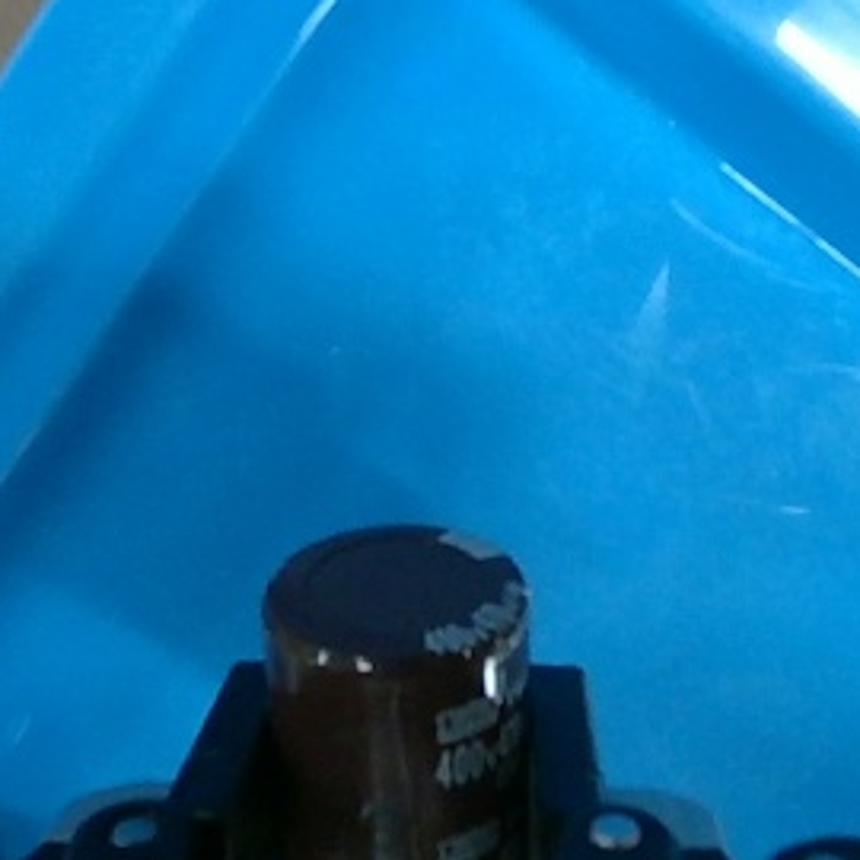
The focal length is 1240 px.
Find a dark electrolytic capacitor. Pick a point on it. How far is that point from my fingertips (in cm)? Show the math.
Where the fingertips would meet: pixel (404, 779), depth: about 16.4 cm
Dark electrolytic capacitor: pixel (396, 625), depth: about 12.9 cm
Forward = object depth - fingertip depth = 12.9 - 16.4 = -3.5 cm
Right of the fingertips: about 0.1 cm
Down from the fingertips: about -3.0 cm
Total distance = sqrt(forward^2 + right^2 + down^2) = sqrt((-3.5)^2 + 0.1^2 + (-3.0)^2) = 4.6 cm
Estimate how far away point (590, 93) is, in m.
0.16
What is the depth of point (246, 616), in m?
0.18
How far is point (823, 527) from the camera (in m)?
0.18
